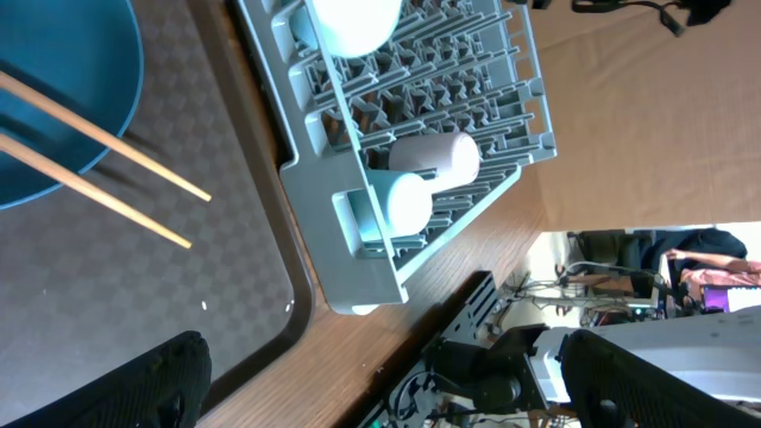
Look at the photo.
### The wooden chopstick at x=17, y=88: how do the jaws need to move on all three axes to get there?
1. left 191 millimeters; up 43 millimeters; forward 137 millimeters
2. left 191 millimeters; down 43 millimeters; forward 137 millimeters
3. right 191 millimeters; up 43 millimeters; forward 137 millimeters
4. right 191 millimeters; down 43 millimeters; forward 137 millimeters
1. left 191 millimeters; up 43 millimeters; forward 137 millimeters

